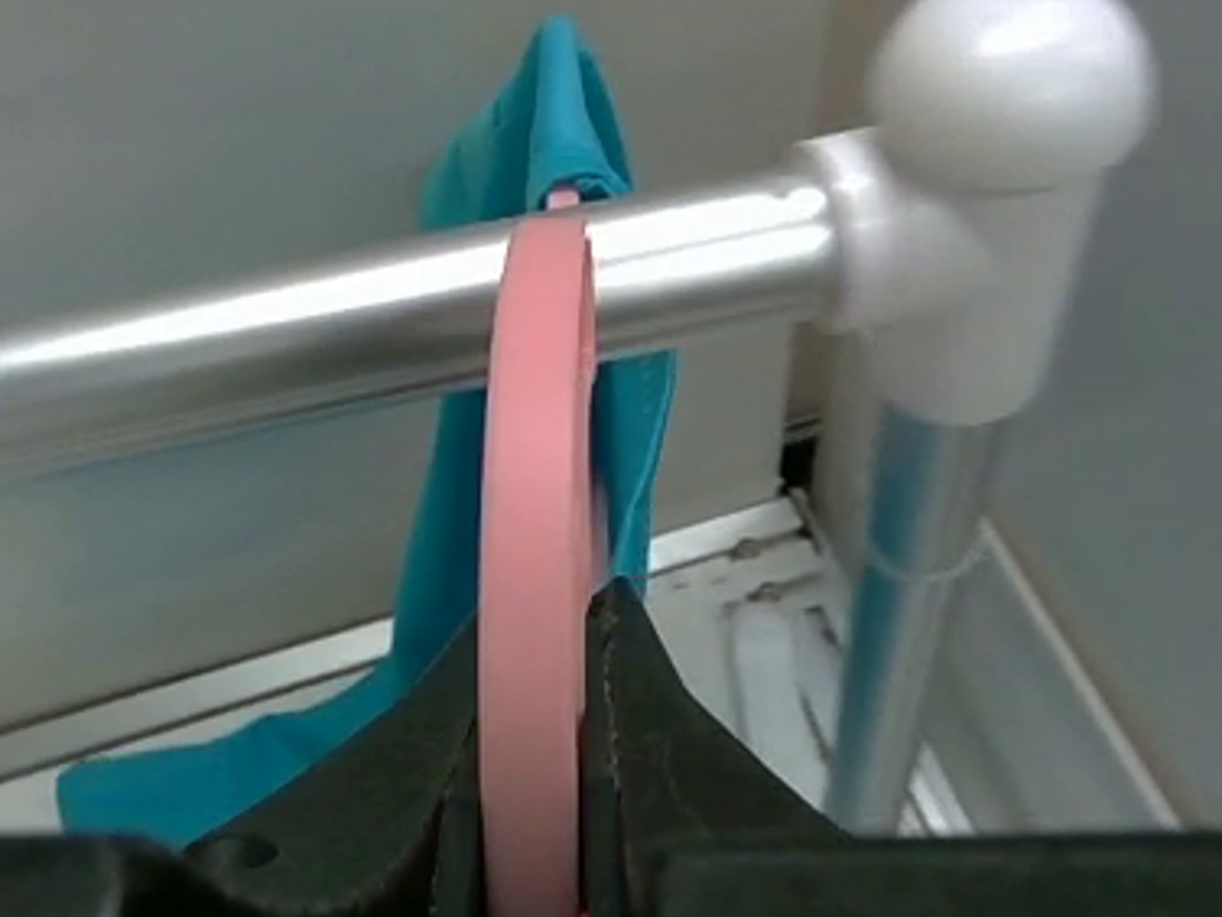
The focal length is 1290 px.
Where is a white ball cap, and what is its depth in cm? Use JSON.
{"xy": [1012, 76], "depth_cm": 14.1}
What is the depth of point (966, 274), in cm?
15.4
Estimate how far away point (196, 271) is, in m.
0.484
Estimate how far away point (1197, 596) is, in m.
0.405
